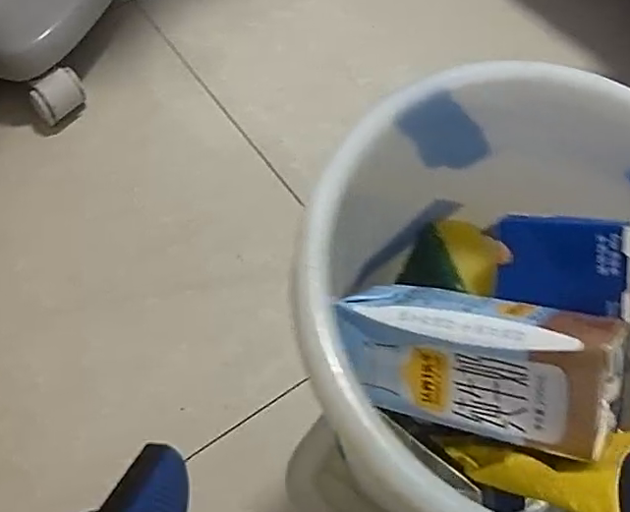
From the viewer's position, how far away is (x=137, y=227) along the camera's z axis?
0.57 metres

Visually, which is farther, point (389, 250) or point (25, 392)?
point (25, 392)

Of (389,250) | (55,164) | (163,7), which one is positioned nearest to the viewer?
(389,250)

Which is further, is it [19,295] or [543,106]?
[19,295]

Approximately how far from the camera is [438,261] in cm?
28.1

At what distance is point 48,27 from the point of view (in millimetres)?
607

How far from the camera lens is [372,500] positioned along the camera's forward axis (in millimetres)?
308

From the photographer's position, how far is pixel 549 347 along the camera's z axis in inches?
7.85

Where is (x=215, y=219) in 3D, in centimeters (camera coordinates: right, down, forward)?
(-9.4, -3.5, 56.7)

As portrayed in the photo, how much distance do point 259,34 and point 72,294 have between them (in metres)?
0.38

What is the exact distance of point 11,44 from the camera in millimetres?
594

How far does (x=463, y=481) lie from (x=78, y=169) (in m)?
0.53

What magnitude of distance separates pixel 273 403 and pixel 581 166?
316mm

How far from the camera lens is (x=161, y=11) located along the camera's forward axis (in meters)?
0.75

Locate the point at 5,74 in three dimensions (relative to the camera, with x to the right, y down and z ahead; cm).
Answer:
(-36.1, -21.0, 61.0)

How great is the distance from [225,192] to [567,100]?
404 millimetres

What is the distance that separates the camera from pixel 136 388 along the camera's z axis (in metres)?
0.48

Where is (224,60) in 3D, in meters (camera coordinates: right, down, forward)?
(-0.111, -0.230, 0.684)

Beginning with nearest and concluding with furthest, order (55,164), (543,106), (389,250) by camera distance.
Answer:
(543,106) < (389,250) < (55,164)

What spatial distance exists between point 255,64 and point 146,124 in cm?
14.3

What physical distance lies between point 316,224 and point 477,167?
115mm

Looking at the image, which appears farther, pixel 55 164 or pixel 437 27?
pixel 437 27

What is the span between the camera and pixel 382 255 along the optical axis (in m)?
0.29
